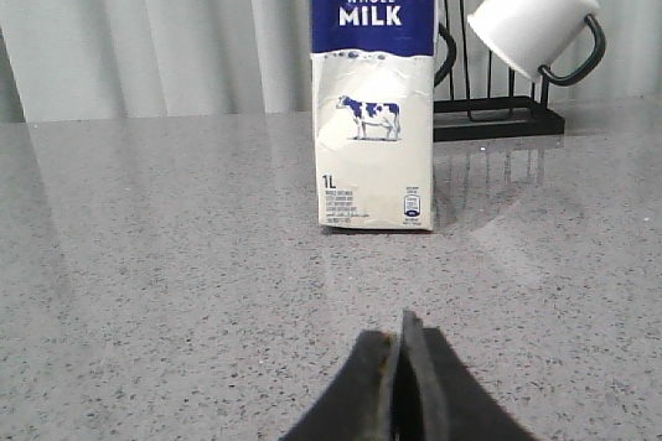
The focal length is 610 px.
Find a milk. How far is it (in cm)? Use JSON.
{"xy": [373, 8], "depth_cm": 34.0}
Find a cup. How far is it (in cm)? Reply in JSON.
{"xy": [529, 17], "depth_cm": 53.5}
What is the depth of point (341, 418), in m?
0.083
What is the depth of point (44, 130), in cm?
72.0
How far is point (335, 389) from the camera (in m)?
0.093
